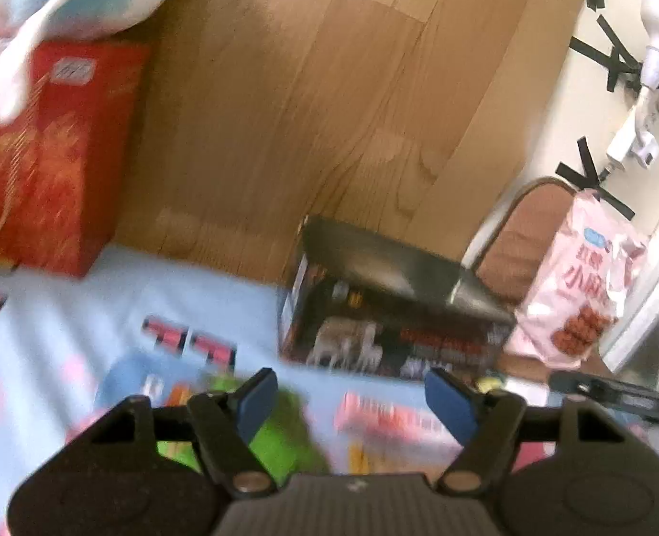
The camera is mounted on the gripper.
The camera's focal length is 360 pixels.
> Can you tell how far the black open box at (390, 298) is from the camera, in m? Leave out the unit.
0.247
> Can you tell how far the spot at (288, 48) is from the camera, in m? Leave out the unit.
0.276
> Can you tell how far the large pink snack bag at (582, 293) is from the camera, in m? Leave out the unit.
0.348
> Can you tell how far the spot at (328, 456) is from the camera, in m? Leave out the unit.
0.196
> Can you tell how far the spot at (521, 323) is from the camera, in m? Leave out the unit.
0.395
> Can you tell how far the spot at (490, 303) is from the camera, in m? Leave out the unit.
0.305
